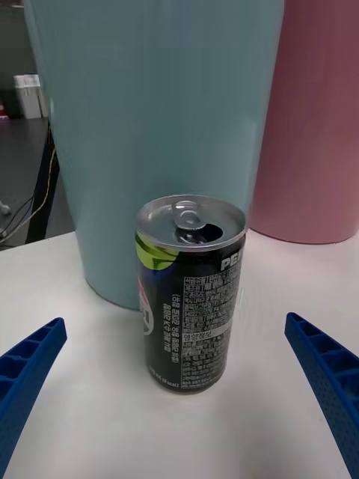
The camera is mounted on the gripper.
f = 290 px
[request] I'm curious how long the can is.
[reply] ~4.3 inches
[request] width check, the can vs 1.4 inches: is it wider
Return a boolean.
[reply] true
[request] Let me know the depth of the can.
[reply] ~5.0 inches
